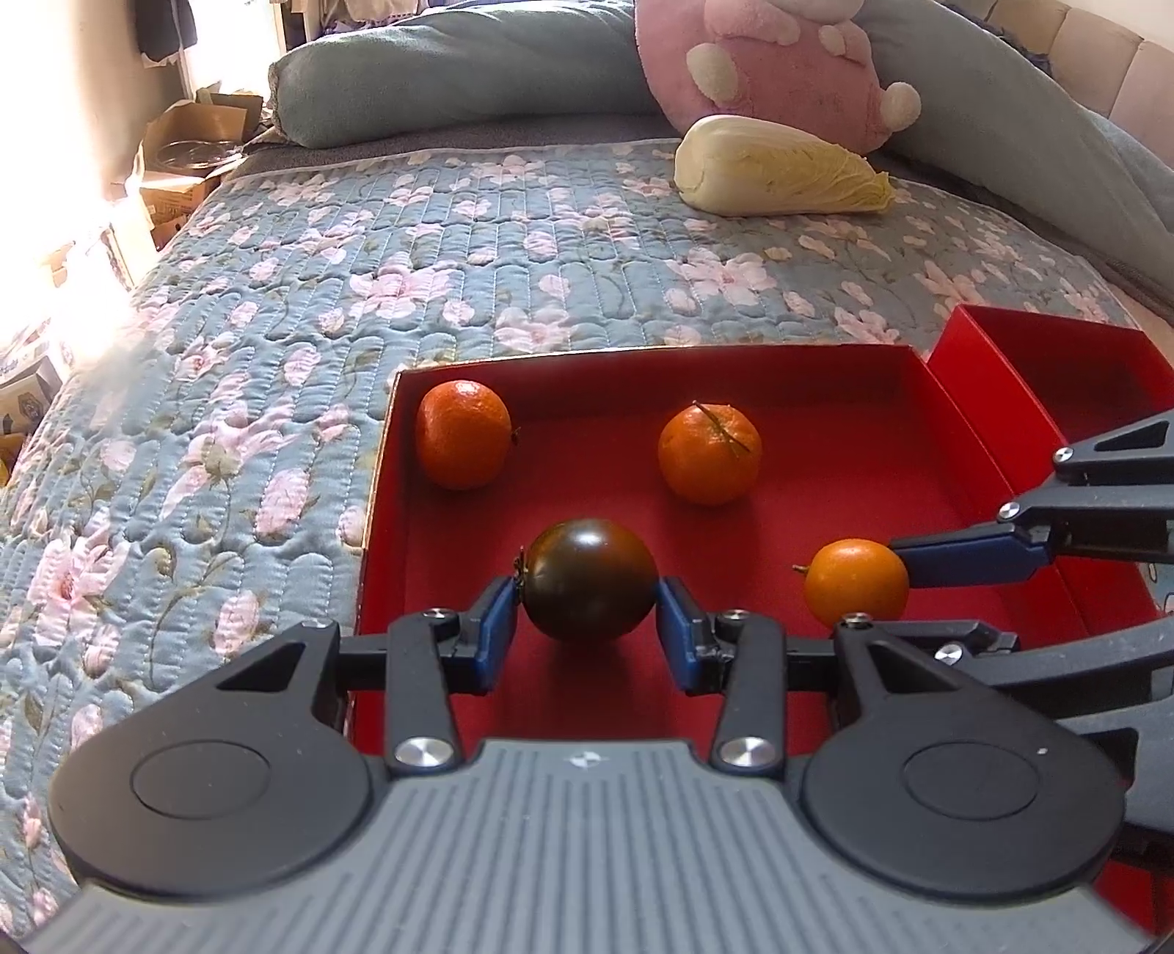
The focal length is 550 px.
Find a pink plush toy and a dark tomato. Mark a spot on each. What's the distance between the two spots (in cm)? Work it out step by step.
Pink plush toy: at (780, 61), depth ≈ 42.4 cm
Dark tomato: at (588, 574), depth ≈ 13.9 cm
Gap across the image ≈ 47.8 cm
Depth gap = 42.4 - 13.9 = 28.5 cm
Total distance = √(gap across the image² + depth gap²) = √(47.8² + 28.5²) = 55.7 cm
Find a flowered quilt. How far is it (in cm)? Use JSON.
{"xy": [185, 501], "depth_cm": 19.7}
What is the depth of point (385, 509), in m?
0.176
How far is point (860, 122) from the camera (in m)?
0.464
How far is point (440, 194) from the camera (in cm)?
40.6
